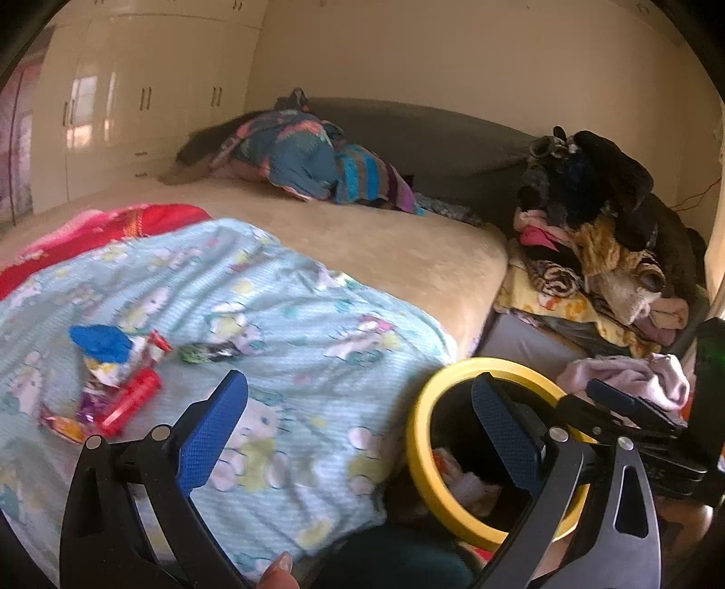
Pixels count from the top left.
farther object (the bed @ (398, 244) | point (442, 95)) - Point (442, 95)
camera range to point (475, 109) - 1.38 m
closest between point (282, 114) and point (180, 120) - Point (282, 114)
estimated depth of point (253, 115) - 1.22 m
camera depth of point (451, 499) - 0.19 m
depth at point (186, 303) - 0.36 m
